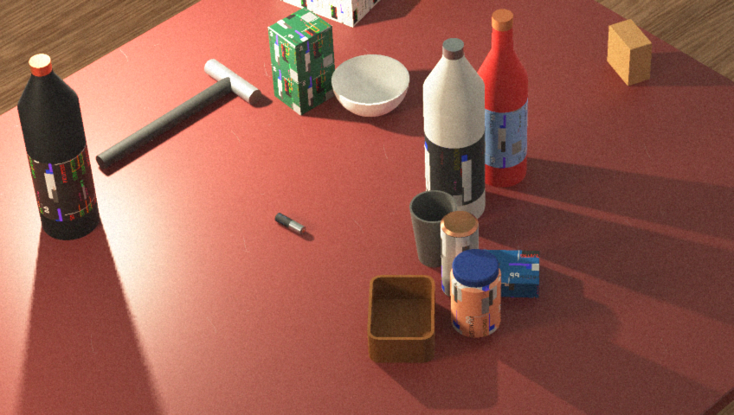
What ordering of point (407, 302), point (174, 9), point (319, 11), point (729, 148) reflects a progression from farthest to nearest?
point (174, 9)
point (319, 11)
point (729, 148)
point (407, 302)

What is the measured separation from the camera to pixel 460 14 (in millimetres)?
3418

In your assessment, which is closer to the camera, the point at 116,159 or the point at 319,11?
the point at 116,159

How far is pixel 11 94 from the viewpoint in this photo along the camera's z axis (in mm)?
4551

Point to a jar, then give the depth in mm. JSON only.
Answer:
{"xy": [475, 293], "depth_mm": 2820}

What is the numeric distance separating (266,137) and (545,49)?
19.24 inches

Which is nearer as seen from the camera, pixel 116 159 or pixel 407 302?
pixel 407 302

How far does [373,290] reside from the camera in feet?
9.589

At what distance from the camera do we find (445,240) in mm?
2870

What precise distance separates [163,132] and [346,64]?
31.0 cm

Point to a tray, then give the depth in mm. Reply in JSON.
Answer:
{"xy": [402, 319], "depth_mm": 2917}

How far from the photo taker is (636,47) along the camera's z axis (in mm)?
3221

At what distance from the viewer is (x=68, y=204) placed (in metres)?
3.017

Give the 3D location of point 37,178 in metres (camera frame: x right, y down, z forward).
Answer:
(-0.480, -0.042, 2.993)

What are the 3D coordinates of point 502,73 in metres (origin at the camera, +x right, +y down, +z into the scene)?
(0.196, -0.193, 2.972)

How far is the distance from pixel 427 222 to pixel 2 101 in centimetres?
186.4

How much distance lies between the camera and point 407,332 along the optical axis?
289.9 centimetres

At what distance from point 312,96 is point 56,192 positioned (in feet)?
1.534

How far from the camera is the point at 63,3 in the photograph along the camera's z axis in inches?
188.22
